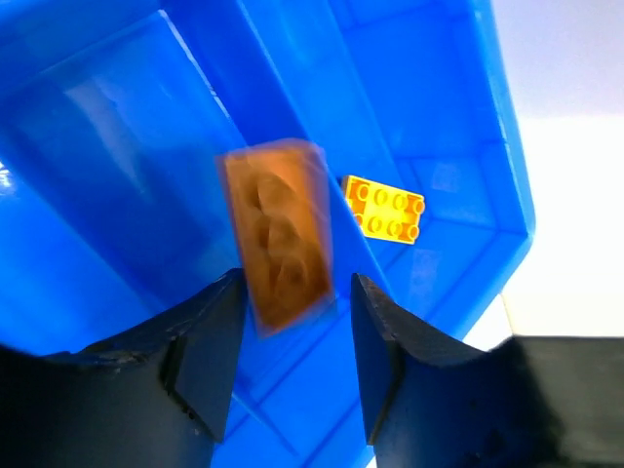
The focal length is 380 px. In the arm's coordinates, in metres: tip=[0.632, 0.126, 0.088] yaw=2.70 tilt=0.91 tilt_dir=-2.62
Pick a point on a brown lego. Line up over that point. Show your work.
Brown lego: at (276, 182)
Spot straight below the gripper: (296, 280)
Offset right in the picture ≈ -0.015 m
Offset up in the picture ≈ 0.038 m
Picture right, in the arm's axes = (cos(yaw), sin(yaw)) = (cos(2.70), sin(2.70)) = (-0.904, 0.427)
Picture up, in the arm's axes = (-sin(yaw), cos(yaw)) = (-0.427, -0.904)
Move = offset right * picture right + offset up * picture up = -0.015 * (-0.904, 0.427) + 0.038 * (-0.427, -0.904) = (-0.003, -0.041) m
Target = tip + move = (0.632, 0.126) + (-0.003, -0.041) = (0.629, 0.085) m
Length of the move = sqrt((-0.003)^2 + (-0.041)^2) = 0.041 m
Already lined up (within 0.02 m)? 0.041 >= 0.02, so no
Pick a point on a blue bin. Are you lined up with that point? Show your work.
Blue bin: at (124, 95)
Spot straight below the gripper: (296, 280)
Offset right in the picture ≈ -0.047 m
Offset up in the picture ≈ 0.073 m
Picture right, in the arm's axes = (cos(yaw), sin(yaw)) = (cos(2.70), sin(2.70)) = (-0.904, 0.427)
Picture up, in the arm's axes = (-sin(yaw), cos(yaw)) = (-0.427, -0.904)
Move = offset right * picture right + offset up * picture up = -0.047 * (-0.904, 0.427) + 0.073 * (-0.427, -0.904) = (0.011, -0.086) m
Target = tip + move = (0.632, 0.126) + (0.011, -0.086) = (0.643, 0.040) m
Length of the move = sqrt(0.011^2 + (-0.086)^2) = 0.087 m
Lined up (within 0.02 m)? 0.087 >= 0.02, so no
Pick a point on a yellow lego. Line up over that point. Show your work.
Yellow lego: at (386, 212)
Spot straight below the gripper: (296, 280)
Offset right in the picture ≈ 0.089 m
Offset up in the picture ≈ 0.018 m
Picture right, in the arm's axes = (cos(yaw), sin(yaw)) = (cos(2.70), sin(2.70)) = (-0.904, 0.427)
Picture up, in the arm's axes = (-sin(yaw), cos(yaw)) = (-0.427, -0.904)
Move = offset right * picture right + offset up * picture up = 0.089 * (-0.904, 0.427) + 0.018 * (-0.427, -0.904) = (-0.088, 0.022) m
Target = tip + move = (0.632, 0.126) + (-0.088, 0.022) = (0.544, 0.148) m
Length of the move = sqrt((-0.088)^2 + 0.022^2) = 0.091 m
Already lined up (within 0.02 m)? 0.091 >= 0.02, so no
